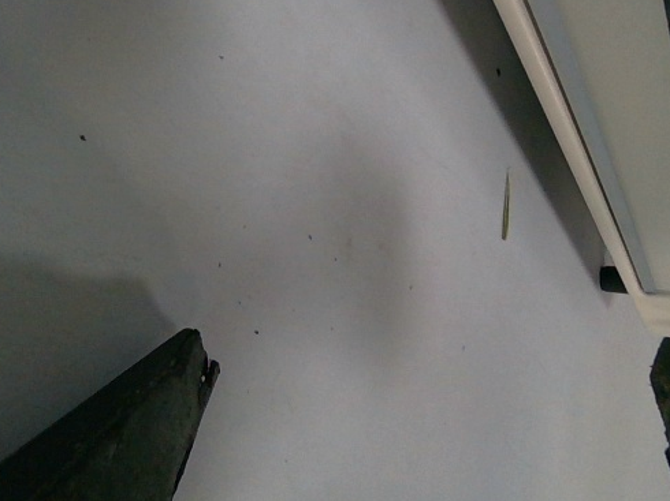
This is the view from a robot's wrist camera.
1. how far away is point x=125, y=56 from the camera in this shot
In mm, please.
96
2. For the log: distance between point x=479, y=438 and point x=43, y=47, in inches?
7.5
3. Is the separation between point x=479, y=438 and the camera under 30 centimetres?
yes
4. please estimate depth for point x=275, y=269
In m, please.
0.124
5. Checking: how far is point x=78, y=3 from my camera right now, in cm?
9.0
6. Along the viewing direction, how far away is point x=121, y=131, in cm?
9.6
